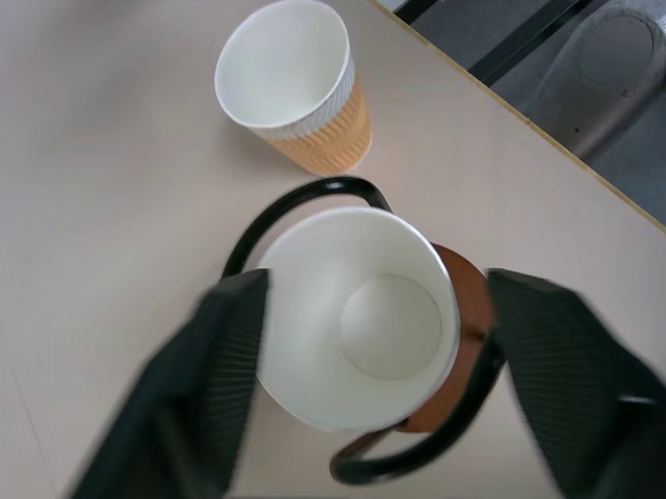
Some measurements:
**Depth reading at pixel (x=367, y=194)?
1) 288 mm 2) 571 mm 3) 145 mm**
3

**Camera distance of pixel (x=57, y=478)?
1) 575 mm 2) 285 mm**
2

**In terms of distance from the camera, by what margin does pixel (x=599, y=106) exceed pixel (x=66, y=333)?
1) 34 mm 2) 130 mm 3) 254 mm 4) 66 mm**
4

**Compare the depth of pixel (x=247, y=405) and pixel (x=265, y=31); which is closer to the camera?
1) pixel (x=265, y=31) 2) pixel (x=247, y=405)**
2

**is pixel (x=296, y=262) closer than 110 mm to the camera
1) No 2) Yes**
1

